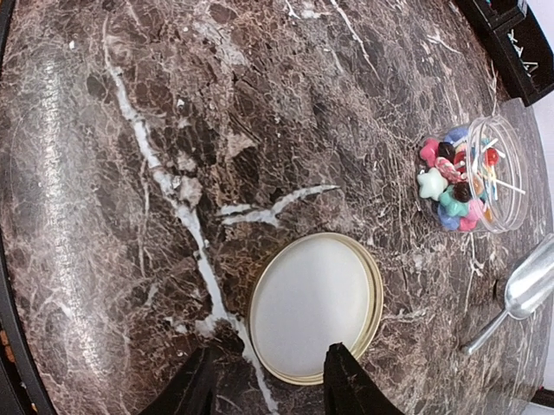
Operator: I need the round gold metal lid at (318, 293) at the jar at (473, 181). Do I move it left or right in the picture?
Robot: Right
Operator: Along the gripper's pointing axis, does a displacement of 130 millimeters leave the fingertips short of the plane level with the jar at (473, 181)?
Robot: No
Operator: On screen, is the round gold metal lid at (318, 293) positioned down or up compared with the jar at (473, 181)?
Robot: Down
